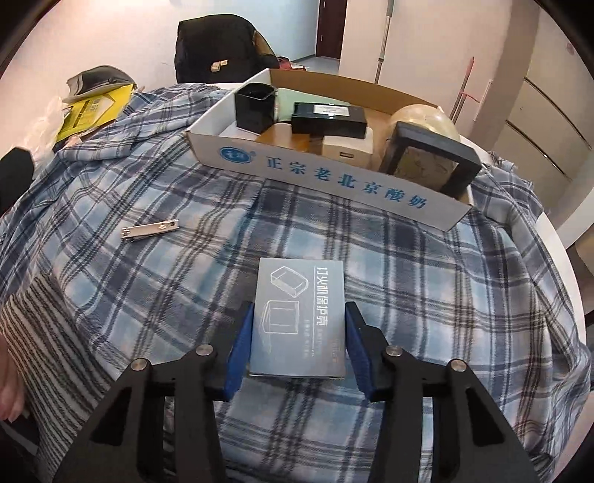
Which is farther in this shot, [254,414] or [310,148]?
[310,148]

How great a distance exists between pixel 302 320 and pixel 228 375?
0.168 feet

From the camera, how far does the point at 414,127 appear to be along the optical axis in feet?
0.397

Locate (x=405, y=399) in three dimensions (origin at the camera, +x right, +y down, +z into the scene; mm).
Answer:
(33, 45, 51)

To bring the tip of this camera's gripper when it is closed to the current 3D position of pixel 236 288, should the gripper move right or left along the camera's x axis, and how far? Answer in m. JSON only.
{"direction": "left", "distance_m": 0.037}

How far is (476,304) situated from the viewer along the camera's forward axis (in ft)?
0.428

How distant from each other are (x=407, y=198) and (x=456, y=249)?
0.212ft

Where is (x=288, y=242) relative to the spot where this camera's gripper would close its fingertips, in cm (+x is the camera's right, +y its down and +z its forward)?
(-0.6, -4.0, 2.4)

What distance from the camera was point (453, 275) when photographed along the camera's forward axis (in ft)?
0.468

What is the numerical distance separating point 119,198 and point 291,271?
0.177m

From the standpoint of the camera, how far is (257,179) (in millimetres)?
182

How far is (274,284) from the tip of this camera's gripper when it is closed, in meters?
0.023

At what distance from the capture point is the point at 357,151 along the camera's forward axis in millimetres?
178

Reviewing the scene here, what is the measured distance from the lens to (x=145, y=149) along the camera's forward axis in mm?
217

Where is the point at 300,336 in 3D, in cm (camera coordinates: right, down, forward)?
(0.2, 4.3, 10.7)

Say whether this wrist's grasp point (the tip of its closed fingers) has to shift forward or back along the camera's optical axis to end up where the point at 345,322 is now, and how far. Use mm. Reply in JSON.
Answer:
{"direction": "back", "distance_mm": 20}

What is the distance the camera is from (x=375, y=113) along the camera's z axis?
247 mm

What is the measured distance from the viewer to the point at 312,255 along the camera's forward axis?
0.149 metres

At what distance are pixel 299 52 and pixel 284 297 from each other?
393.0 cm

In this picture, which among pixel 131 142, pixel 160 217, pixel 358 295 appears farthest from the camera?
pixel 131 142

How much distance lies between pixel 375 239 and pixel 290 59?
3.638m

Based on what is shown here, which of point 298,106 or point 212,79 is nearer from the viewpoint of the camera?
point 298,106

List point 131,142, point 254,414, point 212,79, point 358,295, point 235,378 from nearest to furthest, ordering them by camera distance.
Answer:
point 235,378 < point 254,414 < point 358,295 < point 131,142 < point 212,79

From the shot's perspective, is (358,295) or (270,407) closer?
(270,407)

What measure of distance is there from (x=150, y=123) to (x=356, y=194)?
286 millimetres

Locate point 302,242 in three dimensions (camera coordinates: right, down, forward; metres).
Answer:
(0.005, -0.004, 0.154)

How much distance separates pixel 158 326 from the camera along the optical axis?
11.9cm
